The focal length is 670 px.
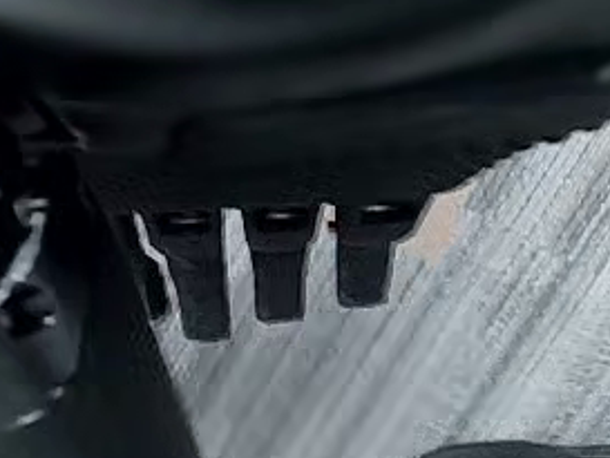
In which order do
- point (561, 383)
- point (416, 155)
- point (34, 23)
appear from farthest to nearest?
point (561, 383) > point (416, 155) > point (34, 23)

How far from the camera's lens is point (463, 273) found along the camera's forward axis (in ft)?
1.962

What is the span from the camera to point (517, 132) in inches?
2.81

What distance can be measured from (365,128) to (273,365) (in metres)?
0.558

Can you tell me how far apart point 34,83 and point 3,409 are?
0.029m

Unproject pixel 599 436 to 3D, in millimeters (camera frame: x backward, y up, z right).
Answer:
(-557, -165, 230)

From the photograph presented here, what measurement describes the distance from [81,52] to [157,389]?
3.8 cm

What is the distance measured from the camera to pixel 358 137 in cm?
6.8

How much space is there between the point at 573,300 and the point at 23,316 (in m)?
0.576

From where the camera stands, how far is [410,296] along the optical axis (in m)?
0.601

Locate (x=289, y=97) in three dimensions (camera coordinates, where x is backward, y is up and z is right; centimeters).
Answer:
(-5.9, 1.0, -0.2)

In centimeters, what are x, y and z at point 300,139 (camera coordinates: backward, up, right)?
(-6.6, 0.8, -0.1)

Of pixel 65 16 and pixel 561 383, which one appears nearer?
pixel 65 16

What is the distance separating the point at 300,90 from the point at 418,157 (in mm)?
19

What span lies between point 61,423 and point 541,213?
1.892ft

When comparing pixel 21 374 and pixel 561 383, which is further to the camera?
pixel 561 383

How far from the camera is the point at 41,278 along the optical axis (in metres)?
0.059

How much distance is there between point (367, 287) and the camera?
14.4 cm

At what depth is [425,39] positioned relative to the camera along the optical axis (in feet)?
0.186

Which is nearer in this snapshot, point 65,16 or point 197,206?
point 65,16

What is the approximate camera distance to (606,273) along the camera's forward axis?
22.91 inches

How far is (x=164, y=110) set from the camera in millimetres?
59

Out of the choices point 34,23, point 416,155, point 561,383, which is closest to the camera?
point 34,23
